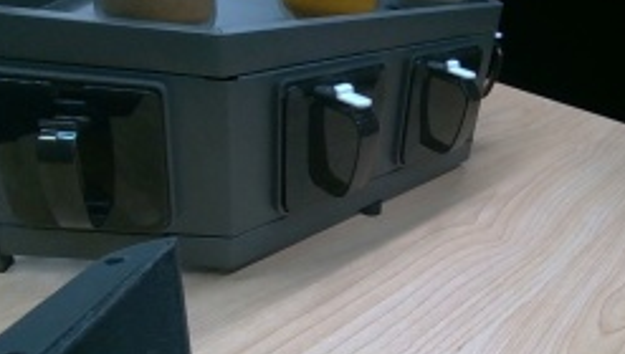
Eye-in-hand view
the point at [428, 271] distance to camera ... 32 centimeters
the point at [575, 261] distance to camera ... 34 centimeters
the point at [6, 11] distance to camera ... 27 centimeters
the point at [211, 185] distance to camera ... 30 centimeters
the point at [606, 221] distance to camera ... 40 centimeters
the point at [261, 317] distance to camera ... 27 centimeters
